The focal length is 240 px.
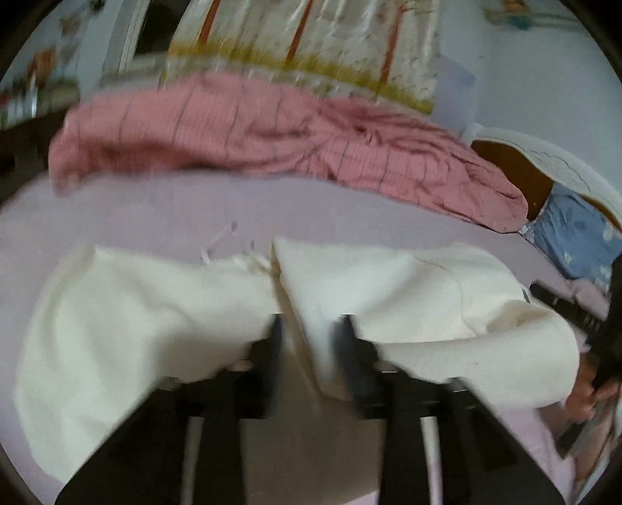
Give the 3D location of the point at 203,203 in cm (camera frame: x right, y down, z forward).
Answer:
(-15.4, -8.0, 31.7)

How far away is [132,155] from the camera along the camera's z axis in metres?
0.34

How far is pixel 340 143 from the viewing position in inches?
21.79

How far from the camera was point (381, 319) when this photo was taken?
0.14m

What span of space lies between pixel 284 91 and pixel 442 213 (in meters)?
0.56

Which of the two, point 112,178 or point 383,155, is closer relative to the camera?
point 112,178

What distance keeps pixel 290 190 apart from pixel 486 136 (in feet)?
4.68

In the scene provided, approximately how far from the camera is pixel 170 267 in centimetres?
15.9

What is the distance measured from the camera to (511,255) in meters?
0.50

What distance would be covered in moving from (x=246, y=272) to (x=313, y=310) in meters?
0.07

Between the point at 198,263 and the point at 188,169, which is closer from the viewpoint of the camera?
the point at 198,263

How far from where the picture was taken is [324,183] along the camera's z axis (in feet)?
1.67

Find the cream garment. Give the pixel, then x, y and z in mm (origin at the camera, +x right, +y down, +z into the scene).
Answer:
(388,288), at (59, 22, 172)

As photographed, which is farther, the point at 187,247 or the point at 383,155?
the point at 383,155

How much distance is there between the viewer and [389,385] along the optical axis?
0.07m

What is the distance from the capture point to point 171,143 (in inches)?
13.59

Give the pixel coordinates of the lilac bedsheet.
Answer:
[155, 217]

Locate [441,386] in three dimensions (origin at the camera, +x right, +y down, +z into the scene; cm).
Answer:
(4.8, 4.6, 6.8)

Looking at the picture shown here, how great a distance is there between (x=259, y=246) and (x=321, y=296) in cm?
13.4
